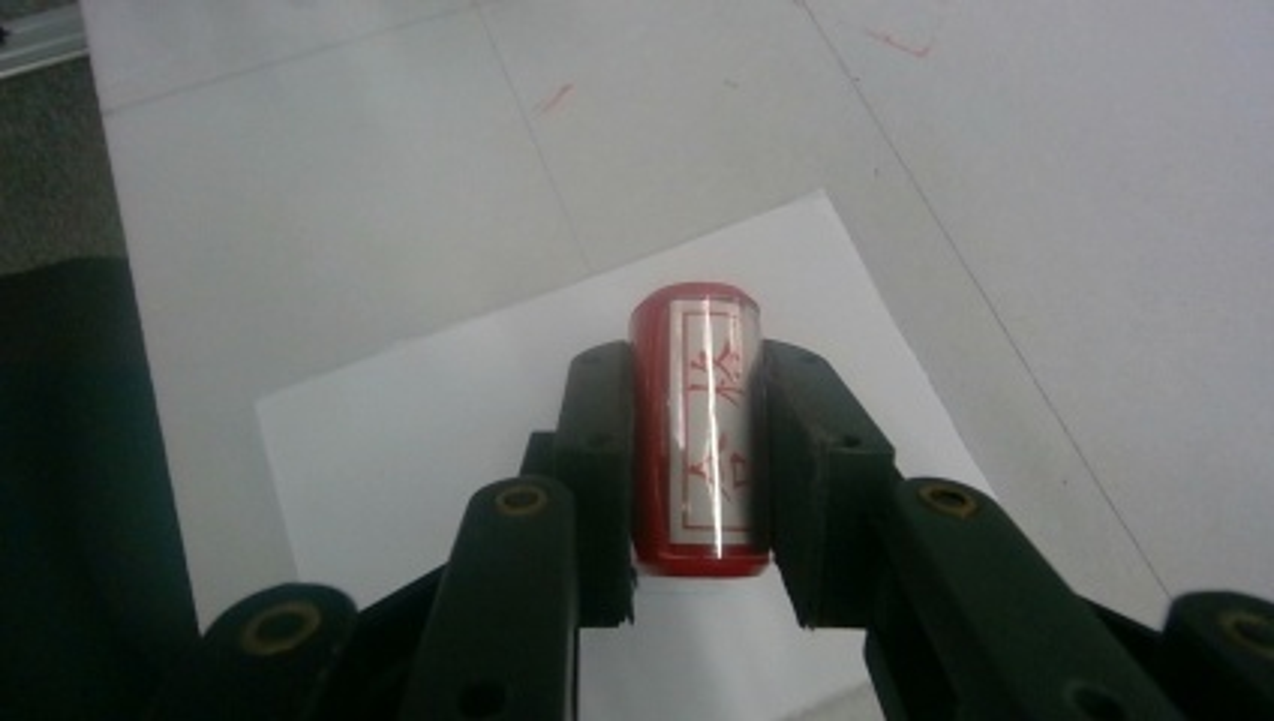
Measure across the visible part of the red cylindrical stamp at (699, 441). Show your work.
Physical size ≈ 4.4 cm
Edges: (697, 283), (702, 575)
Apparent size = √((702 − 697)² + (575 − 283)²) = 292 px
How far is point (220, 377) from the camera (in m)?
0.15
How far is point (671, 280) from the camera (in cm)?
16.4
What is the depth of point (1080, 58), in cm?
19.1
